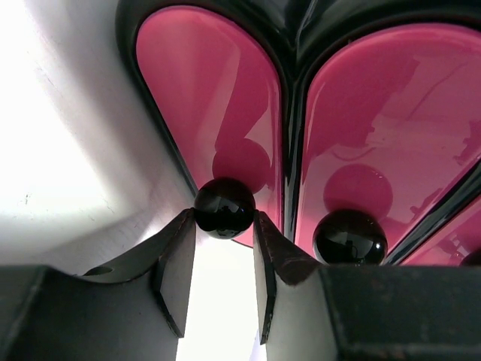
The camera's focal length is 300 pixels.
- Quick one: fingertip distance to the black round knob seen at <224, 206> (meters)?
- Approximately 0.017 meters
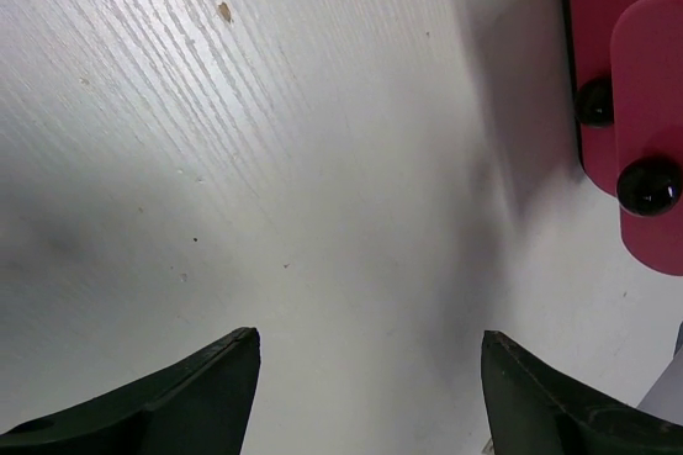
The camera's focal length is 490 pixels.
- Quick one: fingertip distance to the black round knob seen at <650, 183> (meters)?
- Approximately 0.176 meters
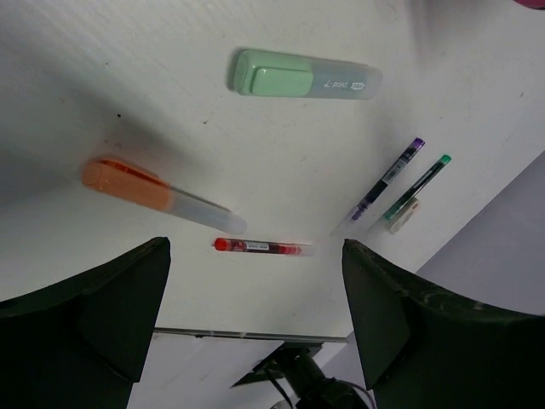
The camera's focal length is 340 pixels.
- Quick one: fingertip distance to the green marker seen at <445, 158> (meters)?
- Approximately 0.371 meters
